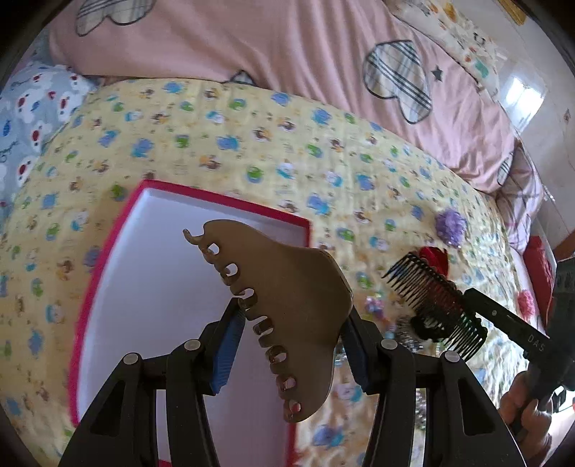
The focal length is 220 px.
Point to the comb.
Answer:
[428, 298]

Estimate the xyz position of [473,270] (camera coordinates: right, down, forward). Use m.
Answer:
(0.367, 0.050, 0.334)

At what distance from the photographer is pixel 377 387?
0.063 metres

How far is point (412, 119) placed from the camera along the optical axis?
0.387 meters

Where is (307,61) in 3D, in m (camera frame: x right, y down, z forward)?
(0.028, -0.325, 0.290)

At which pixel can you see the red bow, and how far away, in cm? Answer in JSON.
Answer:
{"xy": [435, 255], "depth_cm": 31.6}

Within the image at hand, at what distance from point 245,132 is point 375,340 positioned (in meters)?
0.326

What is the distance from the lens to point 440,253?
31.8cm

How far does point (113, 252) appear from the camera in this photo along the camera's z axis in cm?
17.8

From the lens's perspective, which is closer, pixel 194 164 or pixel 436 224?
pixel 194 164

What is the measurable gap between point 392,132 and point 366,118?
0.250ft

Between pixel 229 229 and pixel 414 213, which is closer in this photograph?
pixel 229 229

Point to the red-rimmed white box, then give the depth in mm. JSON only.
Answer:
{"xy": [118, 230], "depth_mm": 185}

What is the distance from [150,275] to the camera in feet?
0.634

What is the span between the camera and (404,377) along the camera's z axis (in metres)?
0.058

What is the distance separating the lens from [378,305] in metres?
0.261

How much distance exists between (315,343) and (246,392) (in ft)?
0.423

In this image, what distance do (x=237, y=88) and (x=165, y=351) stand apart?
1.318 ft

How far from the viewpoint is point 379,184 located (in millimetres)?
361

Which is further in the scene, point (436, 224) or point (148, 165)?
point (436, 224)

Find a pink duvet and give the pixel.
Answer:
(287,46)
